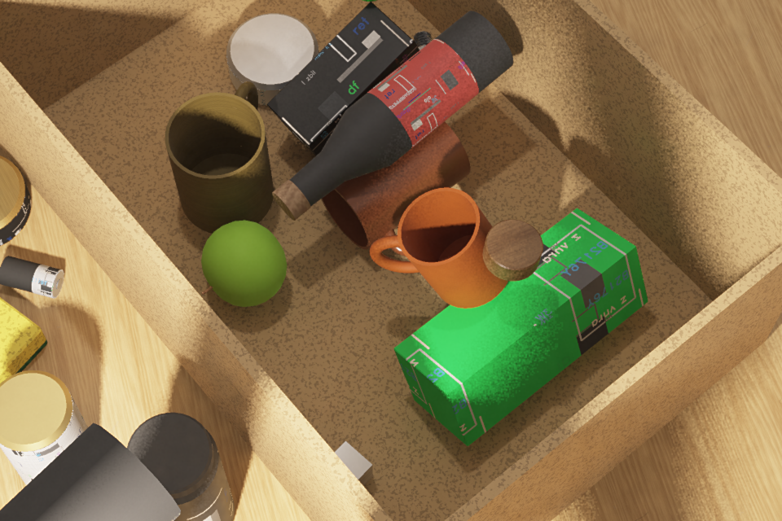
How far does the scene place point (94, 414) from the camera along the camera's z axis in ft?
4.30

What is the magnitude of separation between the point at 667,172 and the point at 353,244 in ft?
0.94

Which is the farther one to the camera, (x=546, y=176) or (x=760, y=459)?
(x=546, y=176)

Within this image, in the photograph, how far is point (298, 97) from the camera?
135.6 cm

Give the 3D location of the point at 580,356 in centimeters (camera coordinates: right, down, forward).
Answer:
(16.2, 8.2, 133.1)

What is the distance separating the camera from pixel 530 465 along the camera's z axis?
3.482 feet

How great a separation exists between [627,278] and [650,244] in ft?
0.33

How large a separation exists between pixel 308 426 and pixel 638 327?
0.39 m

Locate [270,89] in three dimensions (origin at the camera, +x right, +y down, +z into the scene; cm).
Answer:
(-10.9, -15.6, 141.4)

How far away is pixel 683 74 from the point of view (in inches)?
57.49

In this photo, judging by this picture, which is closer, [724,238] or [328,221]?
[724,238]

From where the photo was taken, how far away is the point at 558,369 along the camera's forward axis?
1.29 metres

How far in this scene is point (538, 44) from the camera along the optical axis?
1327mm

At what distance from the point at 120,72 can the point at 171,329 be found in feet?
1.04

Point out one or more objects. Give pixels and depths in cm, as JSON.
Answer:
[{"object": "mug", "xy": [441, 239], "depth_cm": 129.3}, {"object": "bottle", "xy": [402, 110], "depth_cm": 128.8}]

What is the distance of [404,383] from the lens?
52.00 inches

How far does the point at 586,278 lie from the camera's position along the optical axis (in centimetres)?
126.4
